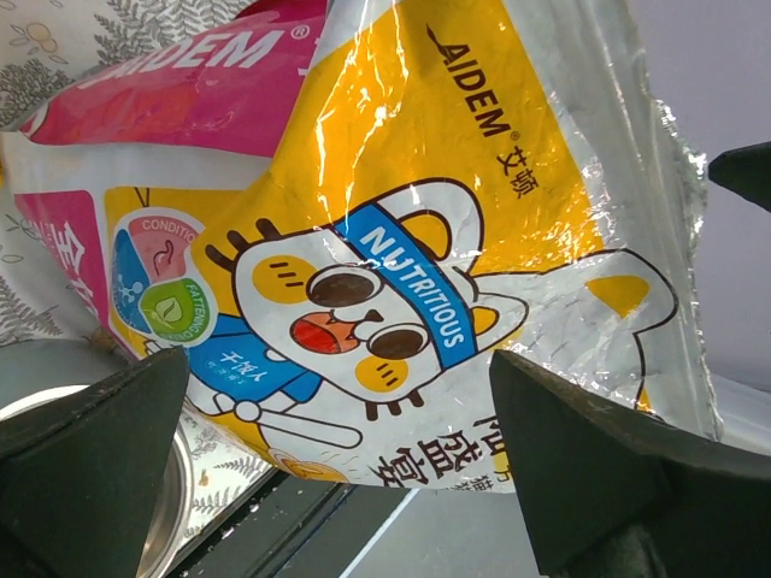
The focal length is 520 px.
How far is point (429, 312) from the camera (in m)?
0.186
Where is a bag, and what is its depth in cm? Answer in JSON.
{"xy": [463, 219], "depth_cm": 16.6}
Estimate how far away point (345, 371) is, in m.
0.210
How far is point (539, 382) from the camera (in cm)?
11.3
